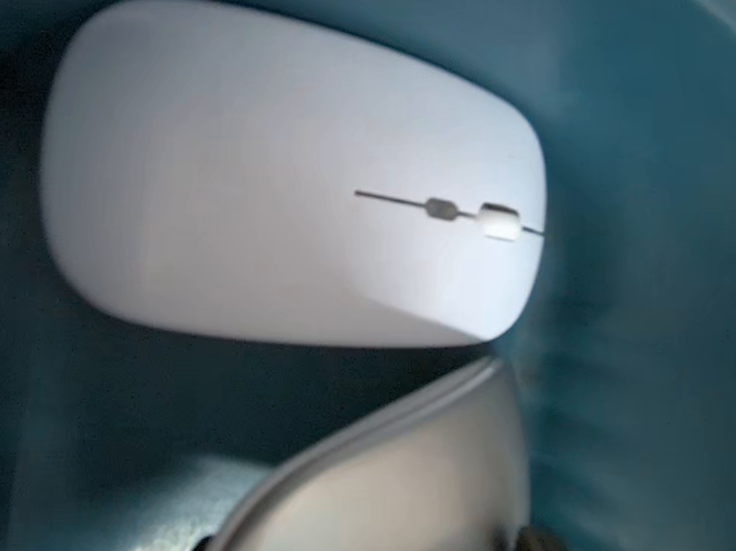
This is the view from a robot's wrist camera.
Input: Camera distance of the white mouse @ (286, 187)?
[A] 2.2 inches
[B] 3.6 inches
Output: B
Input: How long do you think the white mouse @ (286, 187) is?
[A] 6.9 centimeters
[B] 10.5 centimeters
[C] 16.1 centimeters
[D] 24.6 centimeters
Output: B
